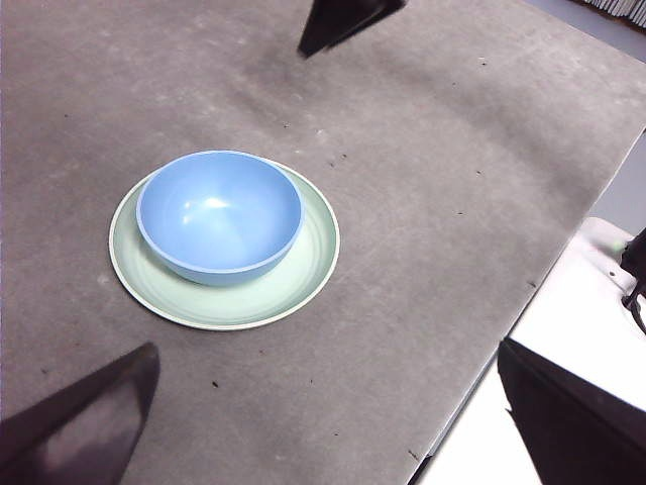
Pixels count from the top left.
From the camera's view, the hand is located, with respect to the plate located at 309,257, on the right.
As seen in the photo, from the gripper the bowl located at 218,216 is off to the left.
